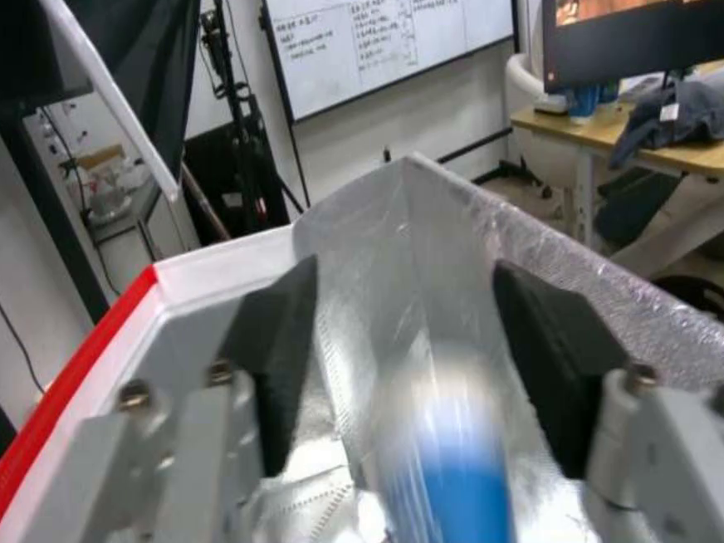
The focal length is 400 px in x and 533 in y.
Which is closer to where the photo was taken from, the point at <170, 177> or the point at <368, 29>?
It looks like the point at <170, 177> is nearer.

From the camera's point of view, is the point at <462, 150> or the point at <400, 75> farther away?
The point at <462, 150> is more distant.

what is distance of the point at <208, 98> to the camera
Around 2.36 metres.

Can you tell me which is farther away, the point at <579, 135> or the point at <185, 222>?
Probably the point at <185, 222>.

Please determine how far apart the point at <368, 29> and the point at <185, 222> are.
Just about 1.29 metres.

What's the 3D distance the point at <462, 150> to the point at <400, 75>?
Around 0.71 metres, point to point.

